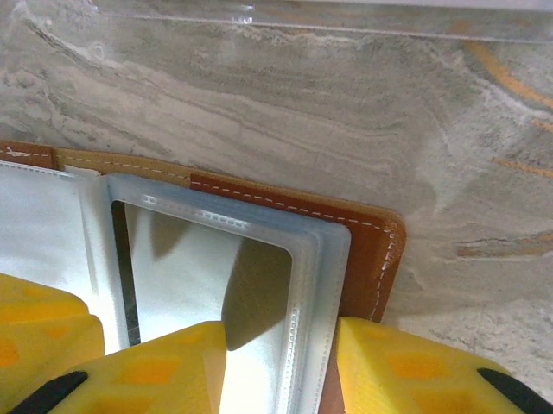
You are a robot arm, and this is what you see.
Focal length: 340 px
1. I'm wondering how far the spot at pixel column 302, row 100 is from the spot at pixel column 155, row 341. (in cm) Roughly is fine.
~7 centimeters
2. Determine whether the black credit card located at column 126, row 285 or the spot at pixel column 314, row 123 is closer to the camera.
The spot at pixel column 314, row 123
3. What's the camera depth reading for the spot at pixel column 232, row 273, in cm? Roughly is fine.
~9 centimeters
4. How far does the black credit card located at column 126, row 285 sit from the spot at pixel column 325, row 310, in cm? Roughly is fine.
~7 centimeters
5. How far back from the lens is the spot at pixel column 437, row 281, in cm? Roughly is fine.
~8 centimeters
6. Give the depth of the spot at pixel column 178, row 191 relative to the camera. (in cm) Roughly is fine.
~9 centimeters
7. Find the distance between the spot at pixel column 155, row 341 and the camera. (in cm) Roughly is fine.
~8 centimeters
8. Estimate depth: the spot at pixel column 302, row 100. (in cm) Roughly is fine.
~8 centimeters
